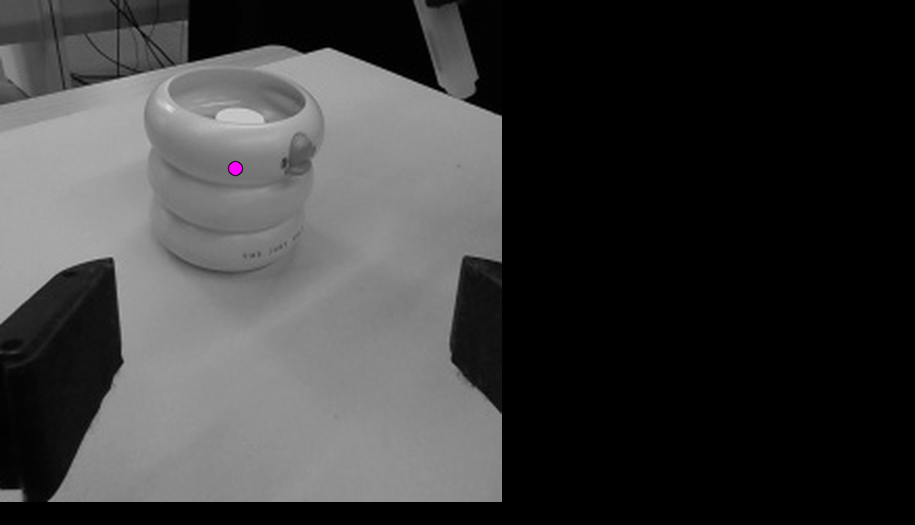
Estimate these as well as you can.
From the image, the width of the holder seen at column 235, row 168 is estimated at 9 cm.
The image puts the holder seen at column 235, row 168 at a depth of 23 cm.
